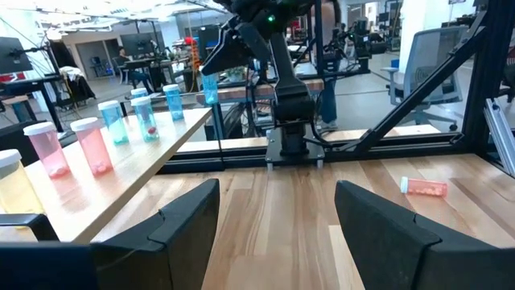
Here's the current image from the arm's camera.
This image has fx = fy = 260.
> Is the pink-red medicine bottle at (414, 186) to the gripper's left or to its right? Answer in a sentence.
In this image, the pink-red medicine bottle at (414, 186) sits on the gripper's right.
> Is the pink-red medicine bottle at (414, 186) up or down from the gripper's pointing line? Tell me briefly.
Shift down.
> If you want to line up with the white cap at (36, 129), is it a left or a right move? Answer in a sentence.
Compared with the jaws, the white cap at (36, 129) is off to the left.
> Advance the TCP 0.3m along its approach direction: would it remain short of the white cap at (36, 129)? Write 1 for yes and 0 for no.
0
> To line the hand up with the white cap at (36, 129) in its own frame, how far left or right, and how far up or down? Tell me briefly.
You'd move 0.253m left and 0.022m down.
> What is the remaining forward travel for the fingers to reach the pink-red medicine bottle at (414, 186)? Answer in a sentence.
Ignoring sideways offset, the pink-red medicine bottle at (414, 186) is ahead of the fingertips along the gripper's pointing direction by 0.287m.
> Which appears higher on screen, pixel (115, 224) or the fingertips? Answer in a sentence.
The fingertips are higher in the 2D image.
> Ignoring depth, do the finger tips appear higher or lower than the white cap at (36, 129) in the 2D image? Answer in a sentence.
In the 2D image, the finger tips appear lower than the white cap at (36, 129).
